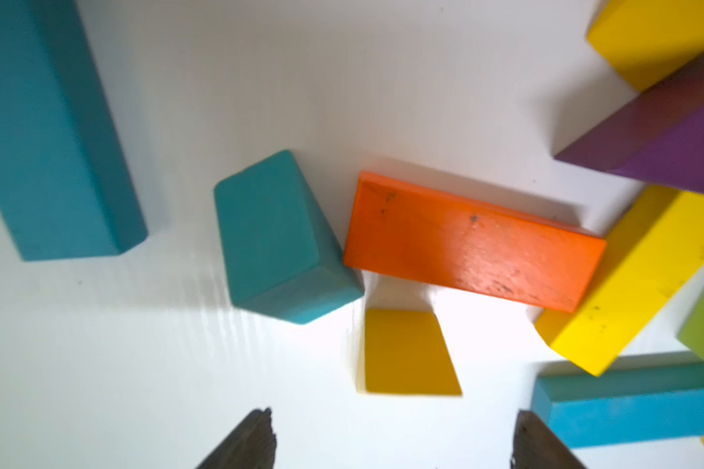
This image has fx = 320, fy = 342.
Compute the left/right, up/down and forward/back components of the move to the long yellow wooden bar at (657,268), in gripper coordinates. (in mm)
Using the gripper's own axes, the move from the fingertips to the long yellow wooden bar at (657,268) is 96 millimeters right, 28 millimeters up and 39 millimeters forward.
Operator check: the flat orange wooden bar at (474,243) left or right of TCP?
The lateral correction needed for the flat orange wooden bar at (474,243) is to the right.
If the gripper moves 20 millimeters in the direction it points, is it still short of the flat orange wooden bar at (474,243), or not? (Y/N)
Y
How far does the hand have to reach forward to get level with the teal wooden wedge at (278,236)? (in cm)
The fingertips would draw level with the teal wooden wedge at (278,236) after a forward move of 2.4 centimeters.
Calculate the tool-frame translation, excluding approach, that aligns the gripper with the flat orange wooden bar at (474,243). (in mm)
Aligning the claw with the flat orange wooden bar at (474,243) in the end effector's frame takes 27 millimeters right and 40 millimeters up.
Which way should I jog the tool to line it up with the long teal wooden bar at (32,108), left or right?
To grasp the long teal wooden bar at (32,108), the jaws have to slide left.
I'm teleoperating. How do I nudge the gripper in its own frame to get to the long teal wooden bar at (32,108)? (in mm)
Measured from the fingertips in gripper coordinates, the long teal wooden bar at (32,108) lies 93 millimeters left, 80 millimeters up and 27 millimeters forward.
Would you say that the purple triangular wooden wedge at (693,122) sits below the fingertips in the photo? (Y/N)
N.
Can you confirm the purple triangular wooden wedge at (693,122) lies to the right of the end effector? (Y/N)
Y
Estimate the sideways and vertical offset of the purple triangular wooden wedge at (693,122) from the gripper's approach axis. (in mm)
Aligning the claw with the purple triangular wooden wedge at (693,122) in the gripper's own frame takes 80 millimeters right and 76 millimeters up.
